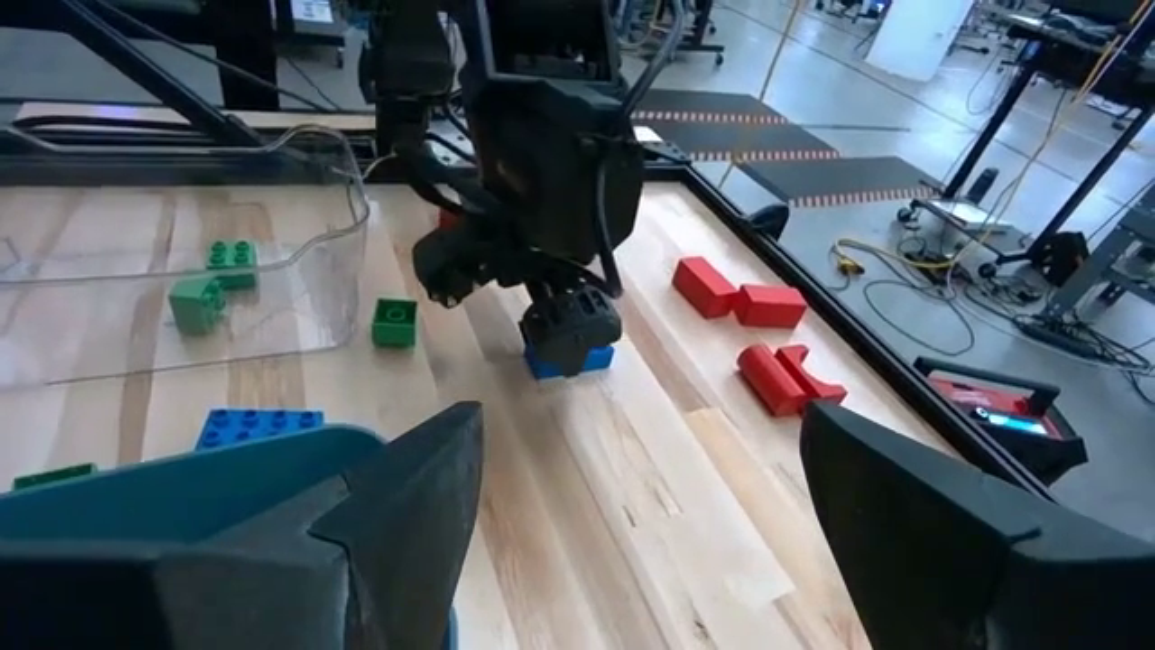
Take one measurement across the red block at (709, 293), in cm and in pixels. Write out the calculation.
True span ≈ 6.8 cm
Endpoints: (679, 262), (727, 311)
Span in pixels = √((727 - 679)² + (311 - 262)²) = 69 px
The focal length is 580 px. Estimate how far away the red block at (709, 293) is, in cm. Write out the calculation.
Depth = focal length · true span / span in pixels = 580 · 6.8 / 69 = 57.2 cm
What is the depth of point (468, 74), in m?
0.307
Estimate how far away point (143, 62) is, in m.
0.488
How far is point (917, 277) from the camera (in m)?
2.778
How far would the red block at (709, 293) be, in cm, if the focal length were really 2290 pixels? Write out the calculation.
Depth = focal length · true span / span in pixels = 2290 · 6.8 / 69 = 225.7 cm
